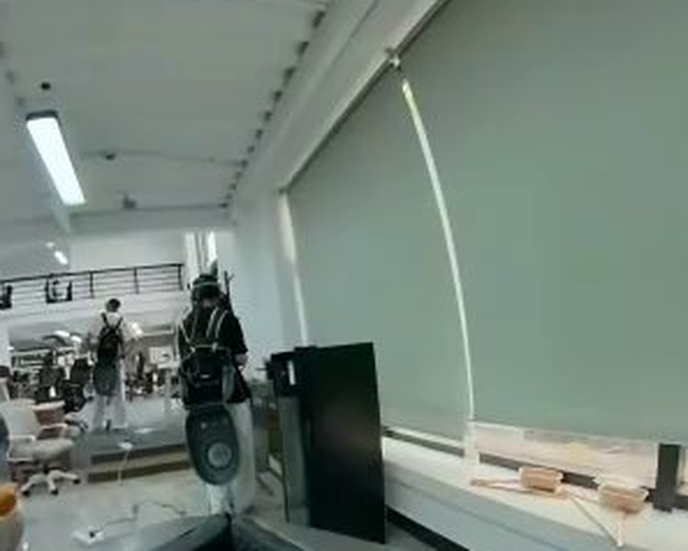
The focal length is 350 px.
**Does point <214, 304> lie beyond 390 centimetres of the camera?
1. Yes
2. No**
2

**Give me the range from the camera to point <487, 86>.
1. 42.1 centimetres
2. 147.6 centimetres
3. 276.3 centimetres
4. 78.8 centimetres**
2

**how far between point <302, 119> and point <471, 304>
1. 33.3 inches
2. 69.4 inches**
2

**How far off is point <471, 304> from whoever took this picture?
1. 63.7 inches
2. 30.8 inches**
1

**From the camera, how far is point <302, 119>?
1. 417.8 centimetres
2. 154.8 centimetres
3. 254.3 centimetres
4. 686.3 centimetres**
3

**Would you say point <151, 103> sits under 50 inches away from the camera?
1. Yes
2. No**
2

